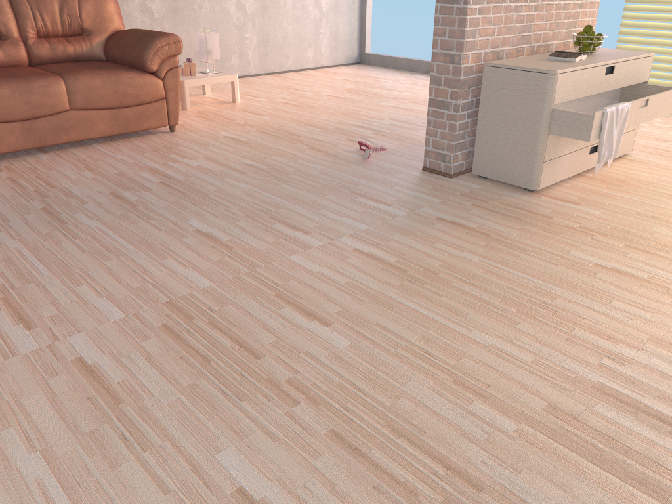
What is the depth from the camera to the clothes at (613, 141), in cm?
290.3
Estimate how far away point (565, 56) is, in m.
3.090
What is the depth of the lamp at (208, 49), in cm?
499.3
